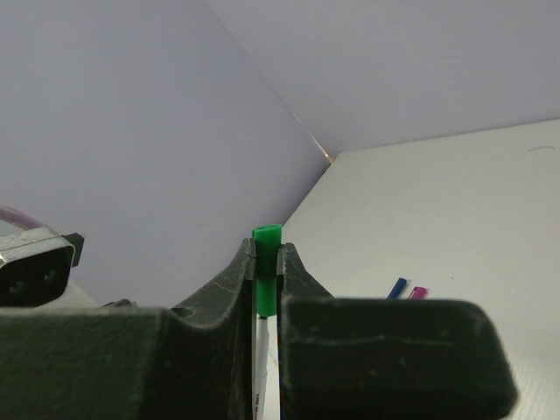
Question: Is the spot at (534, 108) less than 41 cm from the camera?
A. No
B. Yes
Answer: A

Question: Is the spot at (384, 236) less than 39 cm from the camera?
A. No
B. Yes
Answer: A

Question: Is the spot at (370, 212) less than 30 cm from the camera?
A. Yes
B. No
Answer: B

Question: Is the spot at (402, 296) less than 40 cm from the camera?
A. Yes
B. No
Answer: B

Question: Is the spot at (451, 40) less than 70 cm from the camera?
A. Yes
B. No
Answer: A

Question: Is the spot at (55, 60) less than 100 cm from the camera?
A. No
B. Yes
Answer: B

